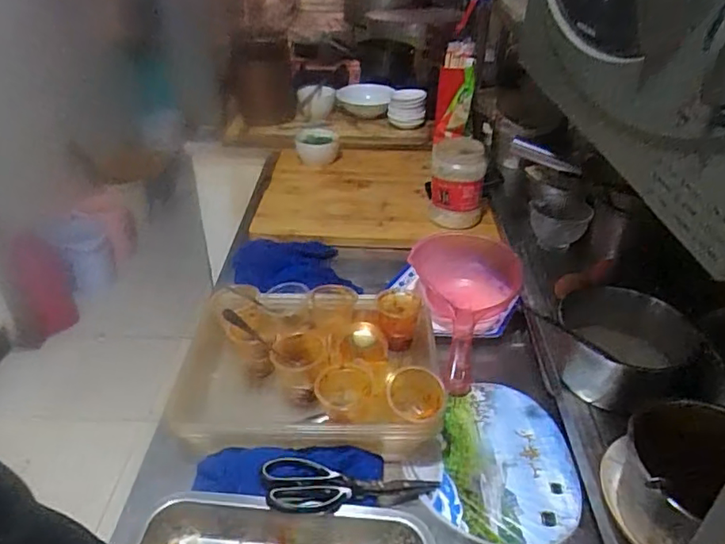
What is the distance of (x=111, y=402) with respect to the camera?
1739mm

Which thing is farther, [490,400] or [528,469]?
[490,400]

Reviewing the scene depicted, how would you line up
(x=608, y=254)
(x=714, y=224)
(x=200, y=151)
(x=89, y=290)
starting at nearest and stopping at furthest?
(x=714, y=224) → (x=608, y=254) → (x=200, y=151) → (x=89, y=290)

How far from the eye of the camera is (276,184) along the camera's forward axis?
123.4 cm

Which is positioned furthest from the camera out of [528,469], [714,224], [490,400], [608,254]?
[608,254]

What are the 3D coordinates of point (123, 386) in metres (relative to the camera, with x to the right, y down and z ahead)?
(-0.761, 0.364, 1.794)

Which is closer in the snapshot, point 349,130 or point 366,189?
point 366,189

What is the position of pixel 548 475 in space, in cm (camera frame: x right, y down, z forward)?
(21.7, 23.7, 66.4)

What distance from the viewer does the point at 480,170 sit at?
1048 millimetres

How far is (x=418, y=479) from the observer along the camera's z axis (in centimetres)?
64.9

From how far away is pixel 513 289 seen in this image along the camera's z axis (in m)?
0.929

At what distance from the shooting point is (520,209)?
1.145m

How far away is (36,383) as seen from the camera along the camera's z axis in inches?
70.19

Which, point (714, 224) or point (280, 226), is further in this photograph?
point (280, 226)

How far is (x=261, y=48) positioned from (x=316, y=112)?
223 mm

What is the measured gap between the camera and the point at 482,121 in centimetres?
137.8

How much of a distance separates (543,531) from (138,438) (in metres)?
1.408

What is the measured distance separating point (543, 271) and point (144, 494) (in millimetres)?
720

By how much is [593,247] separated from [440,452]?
47.9cm

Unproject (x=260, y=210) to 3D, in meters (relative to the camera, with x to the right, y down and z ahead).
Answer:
(-0.206, -0.124, 1.142)

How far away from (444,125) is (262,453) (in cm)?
95.6

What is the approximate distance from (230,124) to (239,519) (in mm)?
1123

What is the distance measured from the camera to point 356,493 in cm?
59.6
